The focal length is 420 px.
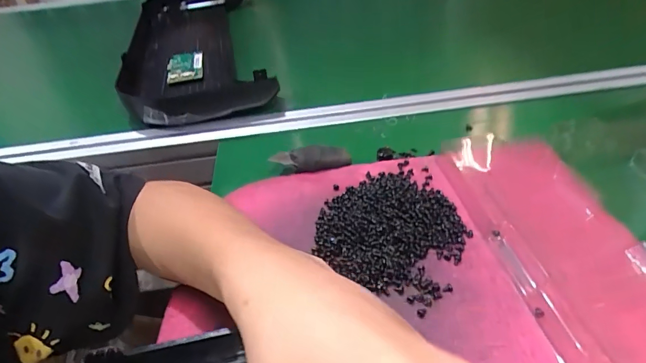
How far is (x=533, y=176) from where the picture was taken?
352 mm

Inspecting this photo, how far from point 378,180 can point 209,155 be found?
0.21 metres

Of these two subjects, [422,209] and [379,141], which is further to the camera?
[379,141]

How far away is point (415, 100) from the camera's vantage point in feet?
1.60

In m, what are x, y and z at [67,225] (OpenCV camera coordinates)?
(-0.159, 0.027, 0.262)

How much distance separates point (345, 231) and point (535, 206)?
6.11 inches

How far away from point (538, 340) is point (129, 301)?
0.27 m

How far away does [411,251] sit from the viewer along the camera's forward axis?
0.30 meters

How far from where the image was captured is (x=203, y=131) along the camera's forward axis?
0.48m

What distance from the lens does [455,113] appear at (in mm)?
464

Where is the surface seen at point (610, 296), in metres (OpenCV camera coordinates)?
(0.181, 0.072, 0.265)

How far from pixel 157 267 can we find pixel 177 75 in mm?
368

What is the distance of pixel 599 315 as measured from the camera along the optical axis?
255 millimetres

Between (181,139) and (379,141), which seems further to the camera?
(181,139)

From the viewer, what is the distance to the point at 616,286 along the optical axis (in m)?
0.27

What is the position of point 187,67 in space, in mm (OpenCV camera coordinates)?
(-196, -164, 608)

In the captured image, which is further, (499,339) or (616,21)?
(616,21)

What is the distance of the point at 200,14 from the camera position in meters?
0.82

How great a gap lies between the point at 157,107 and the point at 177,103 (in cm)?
2.2

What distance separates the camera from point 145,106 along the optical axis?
0.47 meters

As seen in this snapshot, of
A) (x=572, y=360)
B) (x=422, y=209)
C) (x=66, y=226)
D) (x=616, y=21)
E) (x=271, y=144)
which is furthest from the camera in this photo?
(x=616, y=21)

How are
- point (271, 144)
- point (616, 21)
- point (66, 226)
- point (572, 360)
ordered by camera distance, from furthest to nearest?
point (616, 21), point (271, 144), point (66, 226), point (572, 360)

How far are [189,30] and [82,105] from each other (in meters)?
0.33
